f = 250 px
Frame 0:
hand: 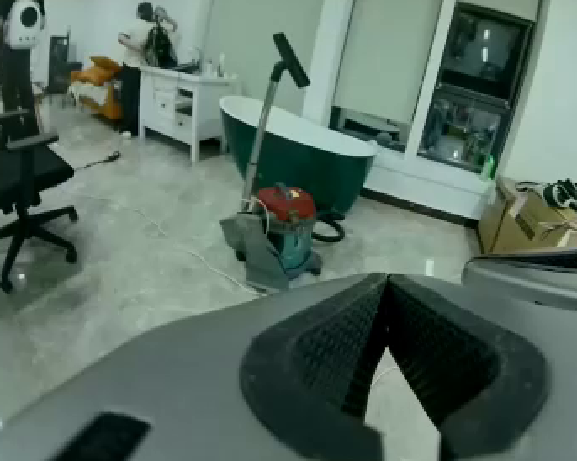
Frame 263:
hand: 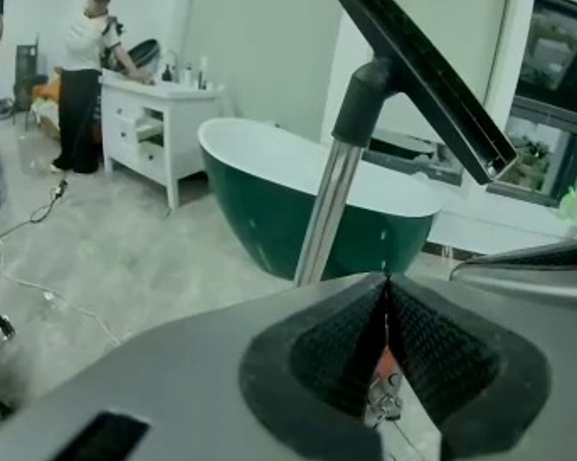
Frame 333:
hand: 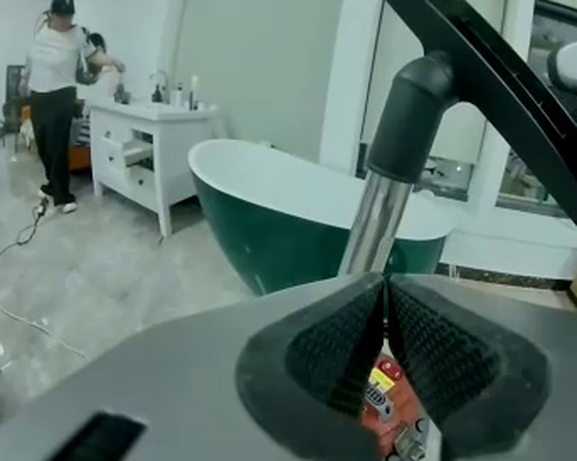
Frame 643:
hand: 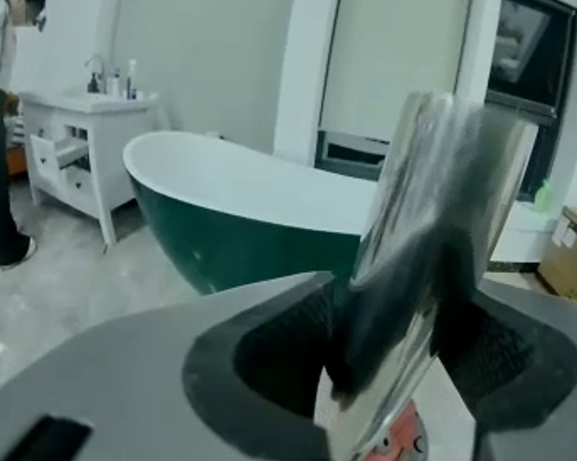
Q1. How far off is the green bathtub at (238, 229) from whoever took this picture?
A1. 0.85 m

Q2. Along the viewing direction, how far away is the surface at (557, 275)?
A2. 0.99 m

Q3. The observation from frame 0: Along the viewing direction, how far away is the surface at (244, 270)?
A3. 1.42 m

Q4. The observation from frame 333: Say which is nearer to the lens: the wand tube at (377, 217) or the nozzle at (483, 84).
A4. the nozzle

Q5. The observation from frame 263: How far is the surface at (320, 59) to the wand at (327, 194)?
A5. 1.64 m

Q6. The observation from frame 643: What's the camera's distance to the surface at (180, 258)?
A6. 1.00 m

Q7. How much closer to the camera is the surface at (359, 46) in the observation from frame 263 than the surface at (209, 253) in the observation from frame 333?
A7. 0.49 m

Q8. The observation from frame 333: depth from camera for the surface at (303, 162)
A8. 1.49 m

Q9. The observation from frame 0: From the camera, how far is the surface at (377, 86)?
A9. 1.85 m

